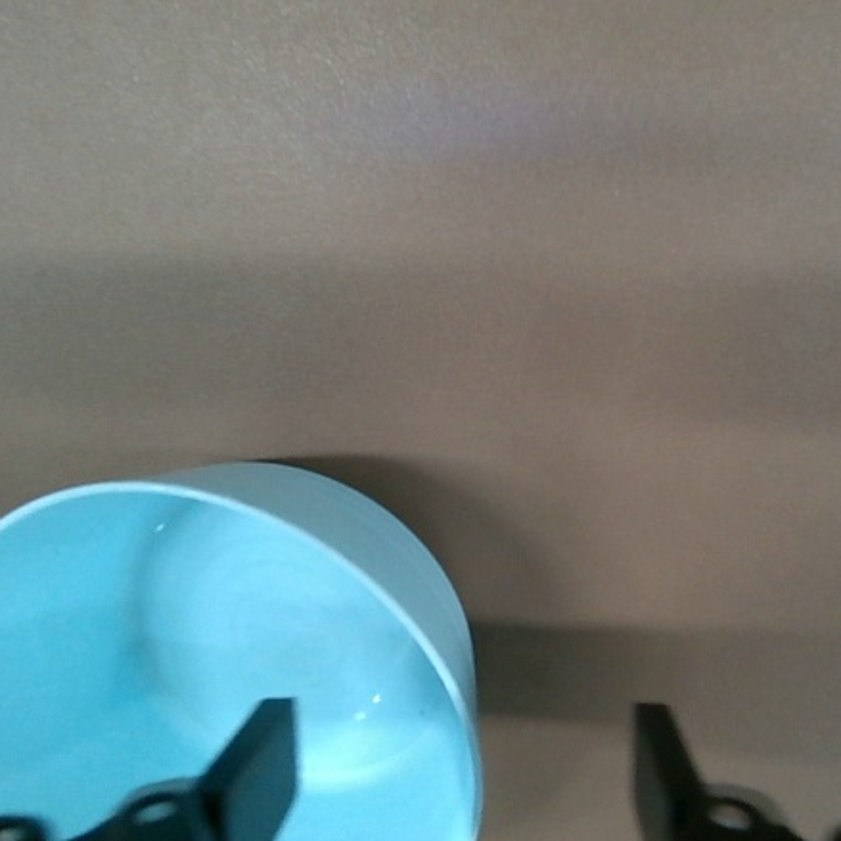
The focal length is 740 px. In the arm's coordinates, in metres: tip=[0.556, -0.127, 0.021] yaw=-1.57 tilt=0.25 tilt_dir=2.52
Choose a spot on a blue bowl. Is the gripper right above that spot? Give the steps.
Blue bowl: pixel (119, 621)
Going straight down, the gripper lands at: (488, 669)
Offset right in the picture ≈ -0.096 m
Offset up in the picture ≈ 0.011 m
Picture right, in the arm's axes = (cos(yaw), sin(yaw)) = (cos(-1.57), sin(-1.57)) = (0.001, -1.000)
Picture up, in the arm's axes = (-sin(yaw), cos(yaw)) = (1.000, 0.001)
Move = offset right * picture right + offset up * picture up = -0.096 * (0.001, -1.000) + 0.011 * (1.000, 0.001) = (0.011, 0.096) m
Target = tip + move = (0.556, -0.127) + (0.011, 0.096) = (0.567, -0.031) m
Distance to move = sqrt(0.011^2 + 0.096^2) = 0.097 m
Lined up (within 0.02 m)? 0.097 >= 0.02, so no
